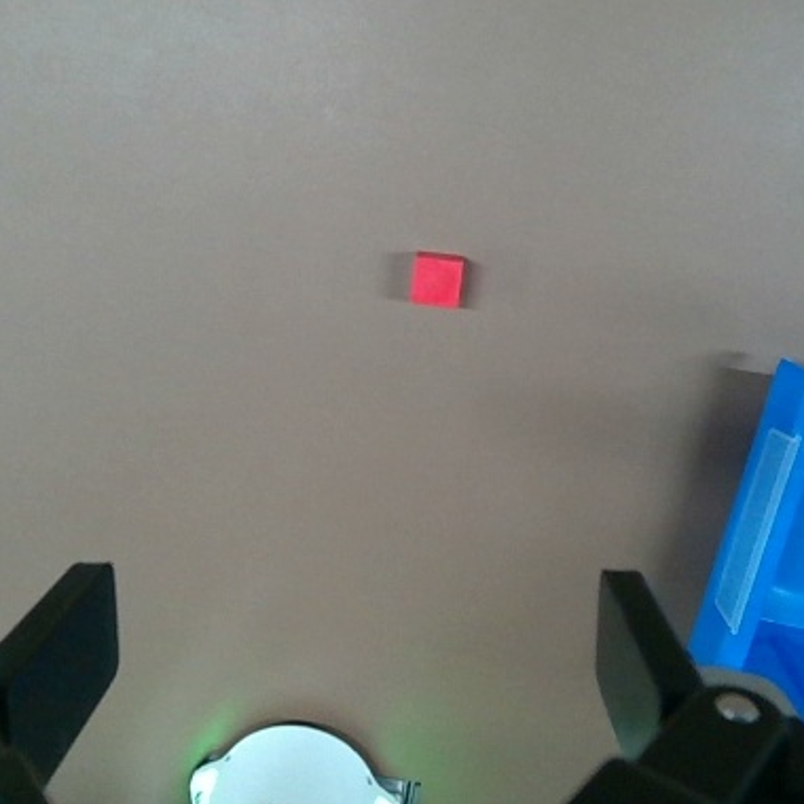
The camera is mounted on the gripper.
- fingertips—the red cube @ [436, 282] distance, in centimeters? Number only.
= 44.9
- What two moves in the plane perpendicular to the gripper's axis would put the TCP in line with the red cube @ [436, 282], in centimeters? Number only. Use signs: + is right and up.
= [2.9, 4.5]
